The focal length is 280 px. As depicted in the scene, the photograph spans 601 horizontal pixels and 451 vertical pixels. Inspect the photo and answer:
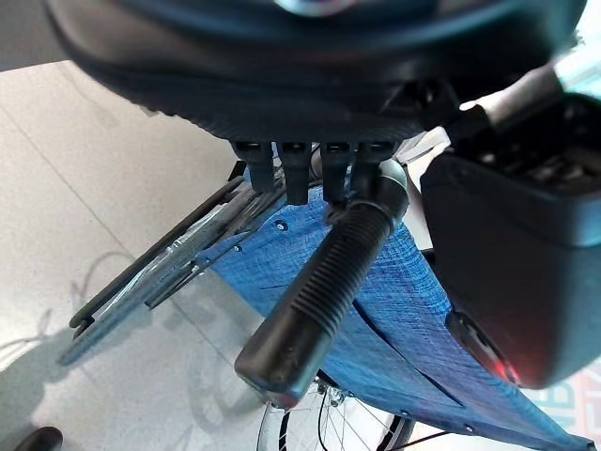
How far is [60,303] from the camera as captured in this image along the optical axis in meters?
0.514

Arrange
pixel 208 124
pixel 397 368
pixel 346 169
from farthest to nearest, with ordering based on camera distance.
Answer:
1. pixel 397 368
2. pixel 346 169
3. pixel 208 124

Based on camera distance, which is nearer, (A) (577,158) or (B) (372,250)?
(A) (577,158)

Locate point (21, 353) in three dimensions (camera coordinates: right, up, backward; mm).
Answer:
(-495, -198, -465)

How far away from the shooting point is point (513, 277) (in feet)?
0.191

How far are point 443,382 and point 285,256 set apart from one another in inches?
8.86

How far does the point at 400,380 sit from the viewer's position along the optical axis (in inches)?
15.10

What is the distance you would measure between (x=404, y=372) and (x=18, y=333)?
0.623 meters

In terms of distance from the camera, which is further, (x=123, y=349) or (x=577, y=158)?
(x=123, y=349)

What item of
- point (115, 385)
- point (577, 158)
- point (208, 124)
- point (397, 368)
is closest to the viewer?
point (577, 158)

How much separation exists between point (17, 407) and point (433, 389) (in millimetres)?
642

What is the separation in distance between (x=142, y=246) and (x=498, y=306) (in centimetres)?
70.0

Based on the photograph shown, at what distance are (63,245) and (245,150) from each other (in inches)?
25.04

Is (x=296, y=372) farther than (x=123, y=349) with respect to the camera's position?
No

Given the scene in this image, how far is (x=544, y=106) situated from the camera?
0.050 m

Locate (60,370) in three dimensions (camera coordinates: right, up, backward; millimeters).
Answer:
(-449, -236, -491)

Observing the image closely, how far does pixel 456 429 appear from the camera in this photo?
1.321 feet

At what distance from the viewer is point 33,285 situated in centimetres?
49.6

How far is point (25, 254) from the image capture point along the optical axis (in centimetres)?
49.9

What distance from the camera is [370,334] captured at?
0.329 metres

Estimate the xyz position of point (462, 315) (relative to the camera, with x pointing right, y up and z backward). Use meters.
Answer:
(0.039, -0.021, -0.076)

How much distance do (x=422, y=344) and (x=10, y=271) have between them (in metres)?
0.664

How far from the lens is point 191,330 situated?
64.0 centimetres
